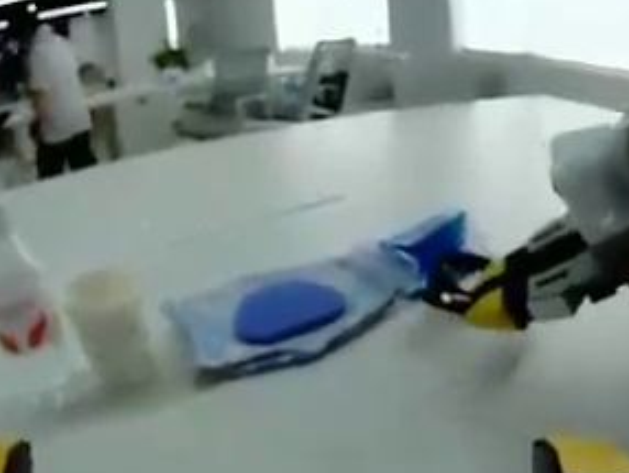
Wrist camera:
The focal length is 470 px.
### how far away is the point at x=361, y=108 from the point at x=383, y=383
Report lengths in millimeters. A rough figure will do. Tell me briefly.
I'd say 2391 millimeters.

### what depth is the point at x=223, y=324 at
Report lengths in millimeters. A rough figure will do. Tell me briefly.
Roughly 411 millimeters from the viewpoint.

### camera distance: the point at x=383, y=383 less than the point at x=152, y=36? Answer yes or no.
Yes.

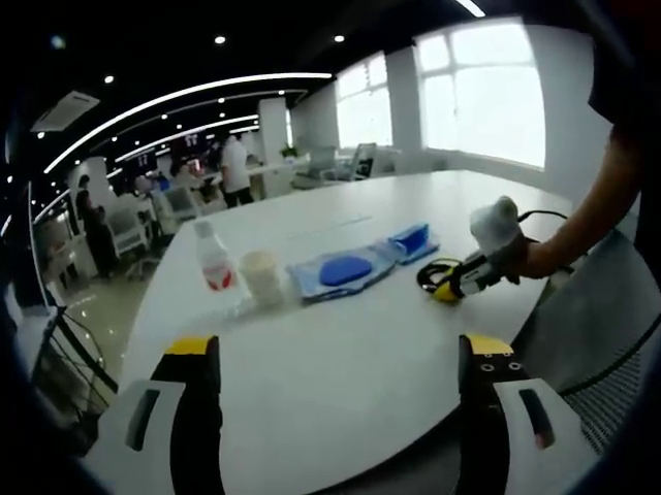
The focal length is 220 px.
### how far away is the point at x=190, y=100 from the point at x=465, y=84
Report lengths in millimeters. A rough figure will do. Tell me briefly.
I'd say 5247 millimeters.

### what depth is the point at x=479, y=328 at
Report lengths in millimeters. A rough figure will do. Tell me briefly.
Roughly 265 millimeters from the viewpoint.

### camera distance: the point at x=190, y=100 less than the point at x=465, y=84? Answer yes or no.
No.

